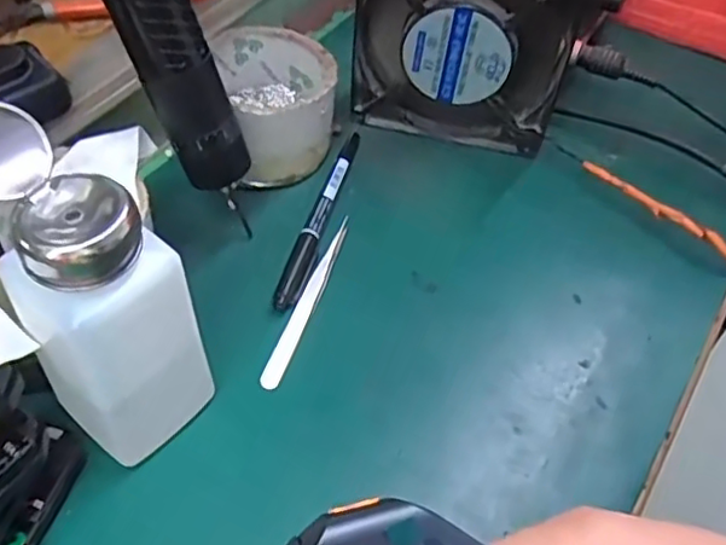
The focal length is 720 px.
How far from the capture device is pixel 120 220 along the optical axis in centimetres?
23.8

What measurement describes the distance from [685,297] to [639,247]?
0.126ft

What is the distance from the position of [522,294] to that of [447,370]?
68 mm

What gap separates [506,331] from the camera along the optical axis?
366mm

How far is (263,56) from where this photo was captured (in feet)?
1.436

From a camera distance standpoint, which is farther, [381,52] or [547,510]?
[381,52]

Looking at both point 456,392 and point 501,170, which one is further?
point 501,170

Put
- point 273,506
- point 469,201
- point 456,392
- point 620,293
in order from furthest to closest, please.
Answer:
point 469,201 → point 620,293 → point 456,392 → point 273,506

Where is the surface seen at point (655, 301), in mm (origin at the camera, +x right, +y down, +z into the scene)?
(153, 15, 386)

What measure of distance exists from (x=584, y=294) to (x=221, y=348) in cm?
19.2

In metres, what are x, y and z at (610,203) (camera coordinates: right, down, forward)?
(0.144, -0.040, 0.428)

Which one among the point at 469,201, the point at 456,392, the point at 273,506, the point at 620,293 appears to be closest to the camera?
the point at 273,506

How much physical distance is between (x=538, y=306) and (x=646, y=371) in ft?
0.197

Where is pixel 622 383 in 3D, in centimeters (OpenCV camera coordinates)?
(12.4, 5.3, 35.1)

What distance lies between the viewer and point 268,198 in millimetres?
412

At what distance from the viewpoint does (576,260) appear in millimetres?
403

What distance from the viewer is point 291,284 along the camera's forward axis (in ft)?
1.196

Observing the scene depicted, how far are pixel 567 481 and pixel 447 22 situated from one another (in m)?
0.242

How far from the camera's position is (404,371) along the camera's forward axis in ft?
1.130

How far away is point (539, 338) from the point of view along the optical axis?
364 mm

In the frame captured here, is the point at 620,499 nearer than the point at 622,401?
Yes

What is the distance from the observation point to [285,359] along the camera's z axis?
0.342m

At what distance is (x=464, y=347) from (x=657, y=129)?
0.196 metres
